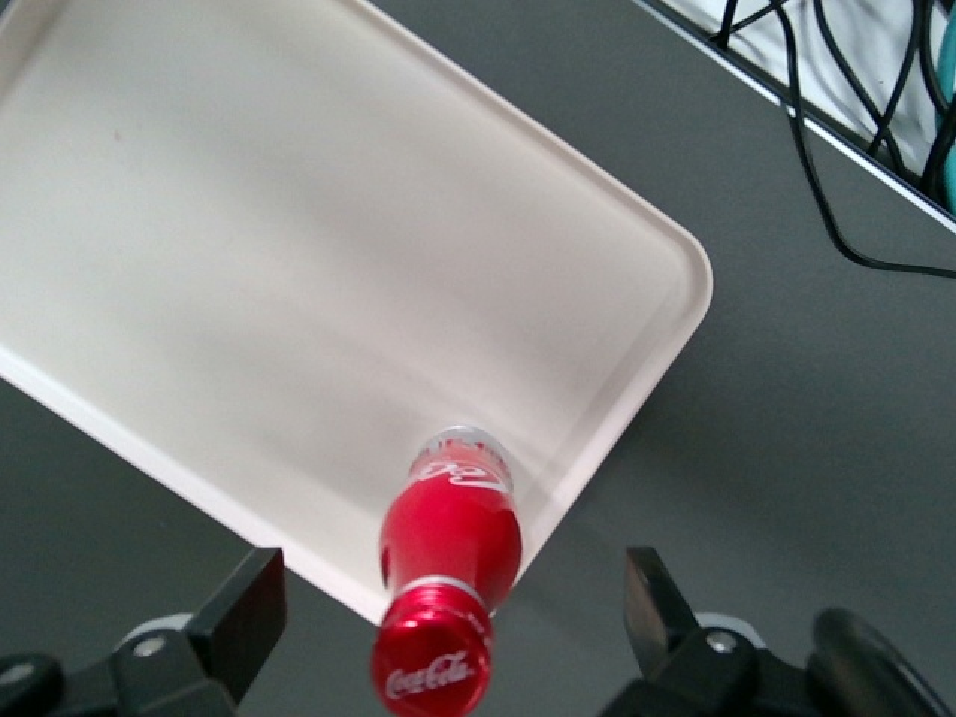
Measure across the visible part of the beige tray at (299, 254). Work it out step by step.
Real size ≈ 27.2 cm
Opposite edges: (150, 474), (431, 49)
Size in pixels = √((431 − 150)² + (474 − 49)²) = 509 px
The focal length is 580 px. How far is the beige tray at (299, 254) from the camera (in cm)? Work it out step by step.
Depth = focal length × real size / size in pixels = 580 × 27.2 / 509 = 31.0 cm
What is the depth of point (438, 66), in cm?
30.2
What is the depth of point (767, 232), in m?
0.313
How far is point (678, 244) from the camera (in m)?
0.310
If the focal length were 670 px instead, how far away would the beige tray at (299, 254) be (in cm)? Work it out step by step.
Depth = focal length × real size / size in pixels = 670 × 27.2 / 509 = 35.8 cm
